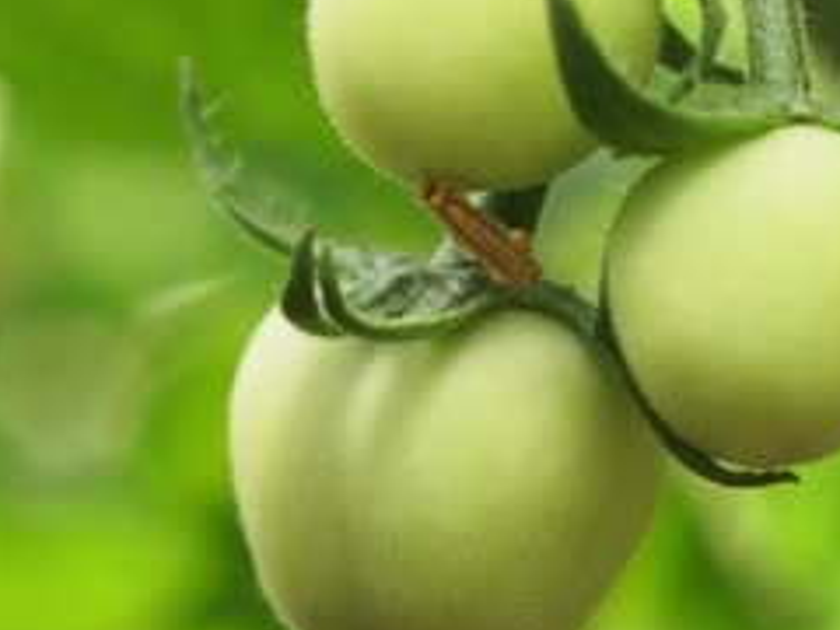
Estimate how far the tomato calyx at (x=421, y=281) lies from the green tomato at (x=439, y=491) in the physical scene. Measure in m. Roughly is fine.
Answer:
0.02
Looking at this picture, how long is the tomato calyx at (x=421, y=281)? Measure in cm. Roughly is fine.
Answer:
5
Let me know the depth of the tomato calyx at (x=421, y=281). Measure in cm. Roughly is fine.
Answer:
38
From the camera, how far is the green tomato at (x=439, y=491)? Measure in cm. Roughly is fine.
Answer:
37
